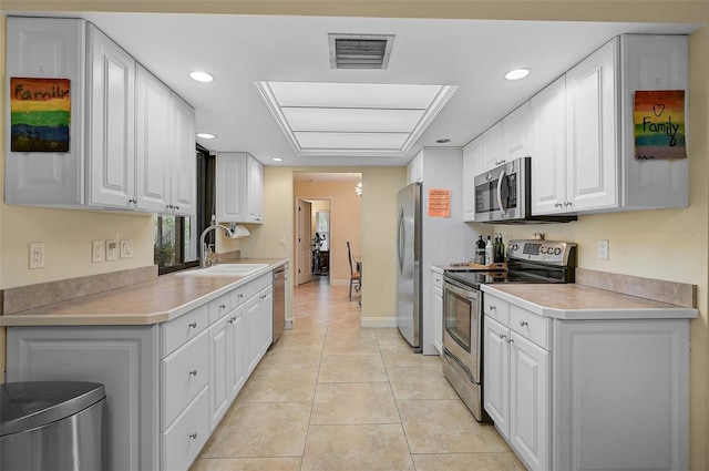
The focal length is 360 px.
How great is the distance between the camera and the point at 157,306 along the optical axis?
169 cm

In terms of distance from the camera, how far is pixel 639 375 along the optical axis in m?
1.68

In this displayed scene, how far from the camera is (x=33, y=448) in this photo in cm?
119

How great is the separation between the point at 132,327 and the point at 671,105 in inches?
103

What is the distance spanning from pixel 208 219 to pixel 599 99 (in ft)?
12.8

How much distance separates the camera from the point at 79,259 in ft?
6.28

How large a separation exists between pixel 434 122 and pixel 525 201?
3.28ft

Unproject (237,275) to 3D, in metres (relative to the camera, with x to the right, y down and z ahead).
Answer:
(-0.95, 0.33, 2.96)

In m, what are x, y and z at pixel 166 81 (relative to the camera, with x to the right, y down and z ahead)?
(-1.13, -0.92, 2.17)

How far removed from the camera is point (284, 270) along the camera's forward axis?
446 centimetres

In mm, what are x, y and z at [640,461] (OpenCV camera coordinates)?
(1325, 1045, 1675)

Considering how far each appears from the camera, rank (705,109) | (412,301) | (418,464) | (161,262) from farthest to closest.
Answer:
(412,301)
(161,262)
(418,464)
(705,109)

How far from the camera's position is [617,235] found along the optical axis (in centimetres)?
210

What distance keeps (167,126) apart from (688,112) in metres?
2.80

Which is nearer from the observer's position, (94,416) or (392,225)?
(94,416)

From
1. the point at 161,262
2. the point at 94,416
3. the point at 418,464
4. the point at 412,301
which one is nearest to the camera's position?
the point at 94,416

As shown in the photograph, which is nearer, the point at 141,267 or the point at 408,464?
the point at 408,464

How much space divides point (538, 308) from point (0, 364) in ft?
7.69

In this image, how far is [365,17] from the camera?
1.56 metres

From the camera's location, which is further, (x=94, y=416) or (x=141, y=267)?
(x=141, y=267)

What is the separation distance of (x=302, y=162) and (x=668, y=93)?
3620 mm

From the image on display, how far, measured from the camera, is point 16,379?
1499mm

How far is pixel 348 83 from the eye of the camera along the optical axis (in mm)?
2330
